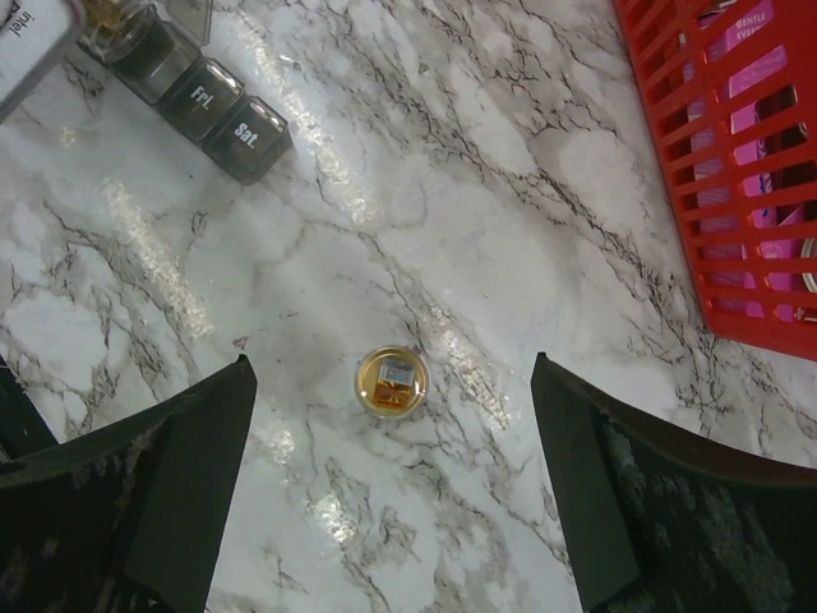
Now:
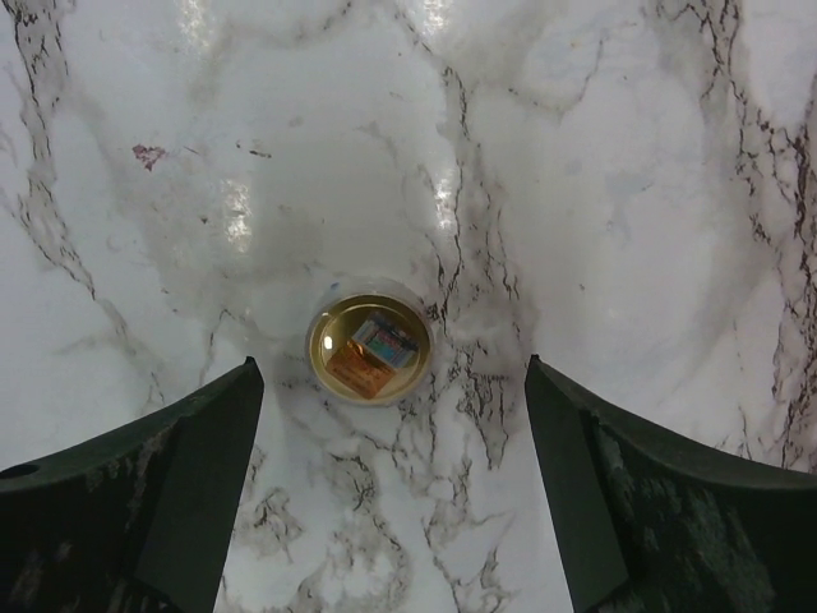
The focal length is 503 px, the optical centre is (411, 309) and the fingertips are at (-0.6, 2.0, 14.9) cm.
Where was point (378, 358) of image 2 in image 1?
[397, 383]
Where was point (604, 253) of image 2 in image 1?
[485, 274]
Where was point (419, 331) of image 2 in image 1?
[411, 359]
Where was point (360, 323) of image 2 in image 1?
[379, 369]
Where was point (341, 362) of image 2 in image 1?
[379, 395]
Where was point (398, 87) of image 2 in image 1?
[341, 251]
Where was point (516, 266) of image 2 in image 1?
[444, 303]
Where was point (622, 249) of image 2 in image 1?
[493, 267]
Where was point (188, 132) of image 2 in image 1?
[254, 322]
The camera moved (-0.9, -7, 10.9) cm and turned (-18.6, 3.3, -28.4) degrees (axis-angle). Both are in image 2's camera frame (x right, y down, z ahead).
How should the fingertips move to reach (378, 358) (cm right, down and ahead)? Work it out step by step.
Match in image 1: (397, 383)
Lens distortion: small
Without the rotation = (397, 383) rotated by (18.6, -3.3, 28.4) degrees = (375, 202)
Parallax in y = 202 - 358 = -156 px
Pixels from centre = 202 - 309 = -107 px
Depth = (focal length · move down - pixels from centre · move ahead) / parallax = (503 · (-7) - (-107) · 10.9) / (-156) = (-3521 - (-1166.3)) / (-156) = -2354.7 / (-156) = 15.1 cm
Right of the camera = (x - centre x) · depth / focal length = (378 - 411) · 15.1 / 503 = -1.0 cm
Down from the camera = (y - centre y) · depth / focal length = (358 - 309) · 15.1 / 503 = 1.5 cm
From the fingertips = (right, down, depth) - fingertips = (-1.0, 1.5, 15.1) - (-0.6, 2.0, 14.9) = (-0.4, -0.5, 0.2) cm
Is that point where the fingertips would close? maybe
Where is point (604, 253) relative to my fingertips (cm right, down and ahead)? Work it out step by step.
Match in image 1: (485, 274)
Lens distortion: small
Without the rotation = (485, 274) rotated by (18.6, -3.3, 28.4) degrees = (510, 144)
Parallax in y = 144 - 253 = -109 px
Pixels from centre = 144 - 309 = -165 px
Depth = (focal length · move down - pixels from centre · move ahead) / parallax = (503 · (-7) - (-165) · 10.9) / (-109) = (-3521 - (-1798.5)) / (-109) = -1722.5 / (-109) = 15.8 cm
Right of the camera = (x - centre x) · depth / focal length = (604 - 411) · 15.8 / 503 = 6.1 cm
Down from the camera = (y - centre y) · depth / focal length = (253 - 309) · 15.8 / 503 = -1.8 cm
From the fingertips = (right, down, depth) - fingertips = (6.1, -1.8, 15.8) - (-0.6, 2.0, 14.9) = (6.7, -3.8, 0.9) cm
Is that point where the fingertips would close? no
